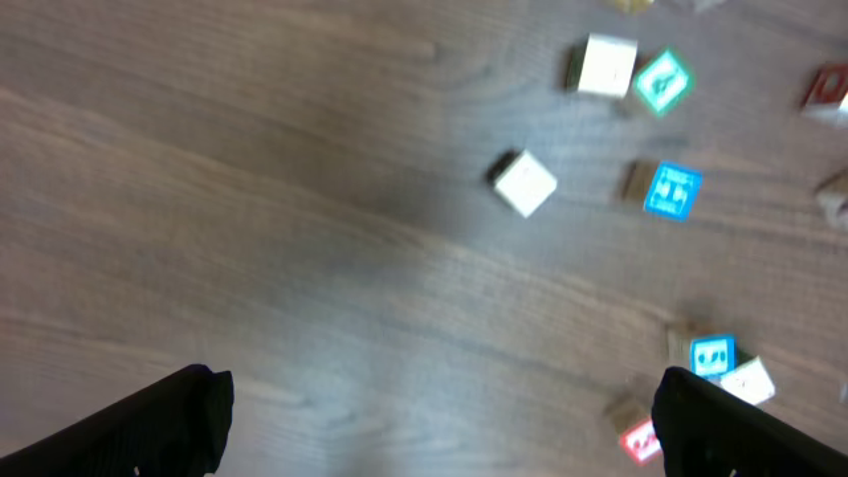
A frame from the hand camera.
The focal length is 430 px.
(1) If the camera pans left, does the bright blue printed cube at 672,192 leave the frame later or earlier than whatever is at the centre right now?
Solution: Earlier
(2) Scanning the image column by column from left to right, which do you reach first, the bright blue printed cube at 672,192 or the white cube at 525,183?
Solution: The white cube
